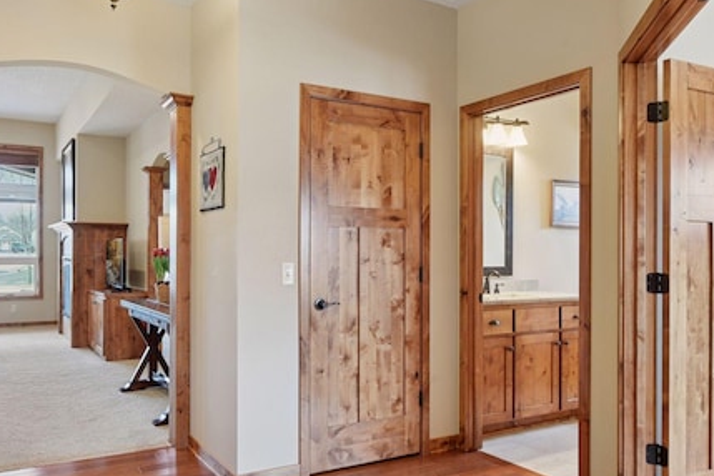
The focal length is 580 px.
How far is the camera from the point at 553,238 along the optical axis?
521 cm

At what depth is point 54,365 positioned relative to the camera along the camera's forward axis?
585 centimetres

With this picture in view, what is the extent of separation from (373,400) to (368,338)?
0.37 m

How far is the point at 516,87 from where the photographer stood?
341cm

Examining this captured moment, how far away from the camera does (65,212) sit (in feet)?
27.0

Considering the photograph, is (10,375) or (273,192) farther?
(10,375)

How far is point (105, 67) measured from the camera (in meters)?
3.32

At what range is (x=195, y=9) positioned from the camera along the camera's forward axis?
355 cm

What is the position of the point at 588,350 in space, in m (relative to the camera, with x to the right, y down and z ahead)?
(1.13, 0.56, 2.97)

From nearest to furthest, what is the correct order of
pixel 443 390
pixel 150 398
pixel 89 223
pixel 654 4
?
pixel 654 4
pixel 443 390
pixel 150 398
pixel 89 223

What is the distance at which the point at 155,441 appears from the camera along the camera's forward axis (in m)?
3.60

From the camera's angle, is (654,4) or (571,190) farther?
(571,190)

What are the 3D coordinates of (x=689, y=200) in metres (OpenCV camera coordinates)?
(1.44, -0.16, 2.69)

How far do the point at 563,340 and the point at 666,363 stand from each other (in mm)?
1709

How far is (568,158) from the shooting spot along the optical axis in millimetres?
5280

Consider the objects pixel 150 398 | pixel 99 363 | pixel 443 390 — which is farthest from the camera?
pixel 99 363

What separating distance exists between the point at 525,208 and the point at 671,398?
8.63 ft

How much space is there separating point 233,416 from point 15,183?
25.0 feet

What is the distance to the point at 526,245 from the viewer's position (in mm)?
5081

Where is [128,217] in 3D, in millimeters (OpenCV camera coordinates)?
(-3146, -288, 7720)

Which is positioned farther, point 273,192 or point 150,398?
point 150,398

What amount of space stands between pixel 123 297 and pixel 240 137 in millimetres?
3875

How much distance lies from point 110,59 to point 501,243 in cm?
329
